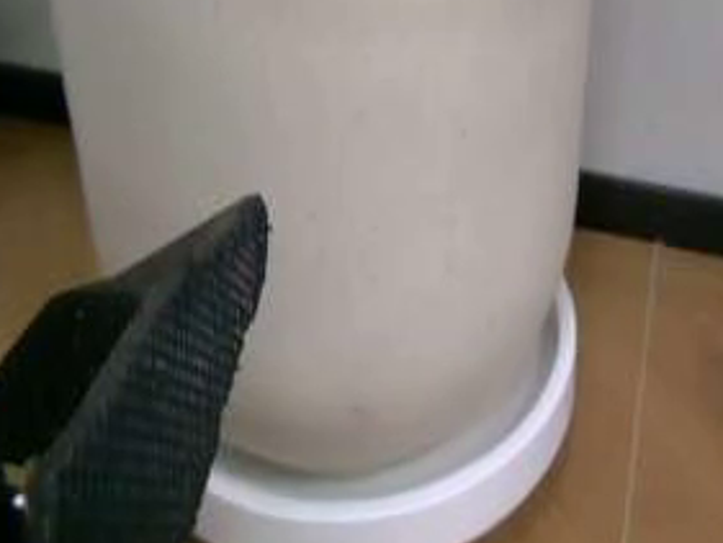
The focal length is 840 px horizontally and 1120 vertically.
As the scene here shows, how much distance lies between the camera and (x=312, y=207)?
0.53 metres

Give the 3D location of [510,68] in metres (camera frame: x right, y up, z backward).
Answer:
(0.096, 0.097, -0.521)

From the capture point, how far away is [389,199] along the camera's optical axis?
52.9 cm

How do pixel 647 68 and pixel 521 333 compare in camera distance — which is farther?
pixel 647 68

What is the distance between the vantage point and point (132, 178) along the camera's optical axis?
0.58 m

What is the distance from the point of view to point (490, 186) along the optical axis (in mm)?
552

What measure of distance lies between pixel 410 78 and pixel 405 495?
0.26m

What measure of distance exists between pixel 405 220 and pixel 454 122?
0.188ft

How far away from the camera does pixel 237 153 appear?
52.5cm

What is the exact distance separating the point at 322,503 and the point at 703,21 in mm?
609

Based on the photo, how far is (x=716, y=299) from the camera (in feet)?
3.08

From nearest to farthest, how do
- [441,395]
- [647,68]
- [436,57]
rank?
[436,57] < [441,395] < [647,68]

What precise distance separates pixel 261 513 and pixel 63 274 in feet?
1.67

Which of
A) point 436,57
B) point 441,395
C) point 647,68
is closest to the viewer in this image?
point 436,57

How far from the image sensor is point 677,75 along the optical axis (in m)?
0.95

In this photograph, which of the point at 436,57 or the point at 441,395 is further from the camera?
the point at 441,395

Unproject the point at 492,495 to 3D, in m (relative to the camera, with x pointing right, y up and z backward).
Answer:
(0.106, -0.133, -0.661)

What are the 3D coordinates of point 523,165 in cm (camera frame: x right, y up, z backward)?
(11.2, 5.4, -56.2)

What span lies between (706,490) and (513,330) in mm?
276

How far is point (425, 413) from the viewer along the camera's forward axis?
2.007 feet

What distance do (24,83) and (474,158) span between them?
95.2 centimetres

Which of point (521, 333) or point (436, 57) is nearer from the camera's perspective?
point (436, 57)

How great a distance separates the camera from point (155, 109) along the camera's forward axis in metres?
0.54
